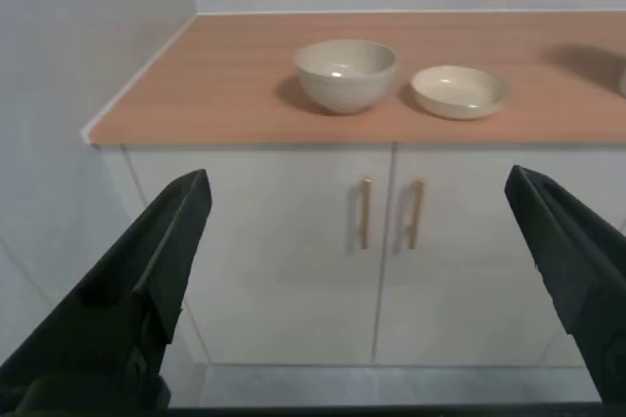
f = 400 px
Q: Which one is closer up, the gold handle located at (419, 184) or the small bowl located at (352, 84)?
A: The small bowl
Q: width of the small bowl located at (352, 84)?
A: 11.8cm
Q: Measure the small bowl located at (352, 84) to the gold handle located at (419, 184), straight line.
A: 17.6cm
